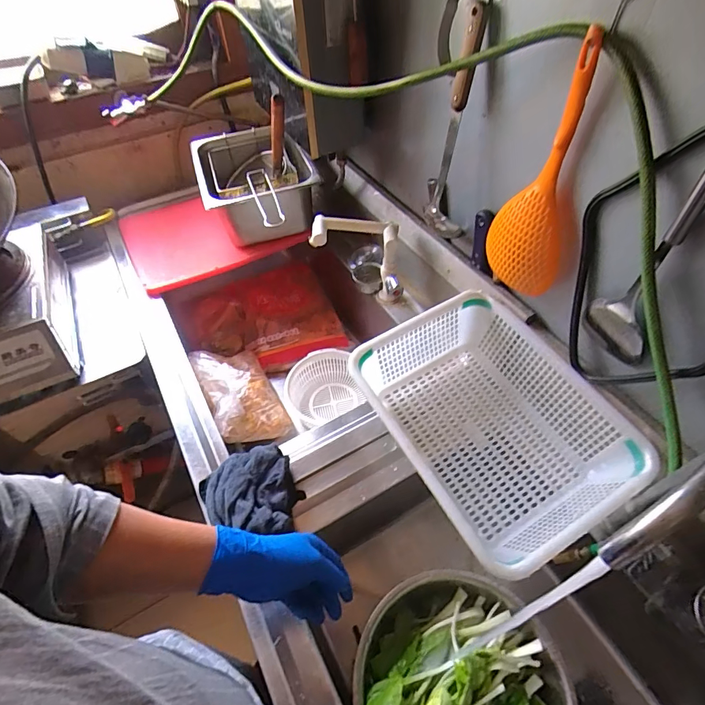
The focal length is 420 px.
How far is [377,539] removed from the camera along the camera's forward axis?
30.83 inches

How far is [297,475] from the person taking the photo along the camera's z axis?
2.179 ft

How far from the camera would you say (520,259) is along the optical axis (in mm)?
611

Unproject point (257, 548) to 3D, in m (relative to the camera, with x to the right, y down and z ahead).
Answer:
(-0.096, 0.198, 0.422)

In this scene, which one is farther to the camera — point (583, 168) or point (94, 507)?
point (583, 168)

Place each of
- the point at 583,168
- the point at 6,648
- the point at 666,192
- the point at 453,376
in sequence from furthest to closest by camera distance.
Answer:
the point at 453,376 → the point at 583,168 → the point at 666,192 → the point at 6,648

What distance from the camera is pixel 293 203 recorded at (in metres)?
1.003

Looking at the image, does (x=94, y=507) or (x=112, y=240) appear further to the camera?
(x=112, y=240)

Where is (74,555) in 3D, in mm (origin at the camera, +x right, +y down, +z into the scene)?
(-225, 164, 338)

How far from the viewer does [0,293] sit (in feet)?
2.599

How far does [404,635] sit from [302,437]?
1.140ft

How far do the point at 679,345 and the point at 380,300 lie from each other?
0.562m

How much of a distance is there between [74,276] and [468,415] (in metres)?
0.939

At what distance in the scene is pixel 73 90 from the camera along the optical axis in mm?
1046

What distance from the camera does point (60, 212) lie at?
0.987 metres

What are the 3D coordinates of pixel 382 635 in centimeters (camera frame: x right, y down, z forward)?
(4.6, 43.8, 64.7)

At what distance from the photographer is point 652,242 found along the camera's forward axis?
47.2 cm

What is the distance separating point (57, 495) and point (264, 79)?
109.7cm

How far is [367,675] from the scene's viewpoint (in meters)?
0.613

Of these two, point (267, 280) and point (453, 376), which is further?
point (267, 280)

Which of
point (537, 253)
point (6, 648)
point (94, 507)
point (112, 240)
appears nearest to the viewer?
point (6, 648)

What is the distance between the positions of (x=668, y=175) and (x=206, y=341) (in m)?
0.989

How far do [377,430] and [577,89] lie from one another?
1.749 ft
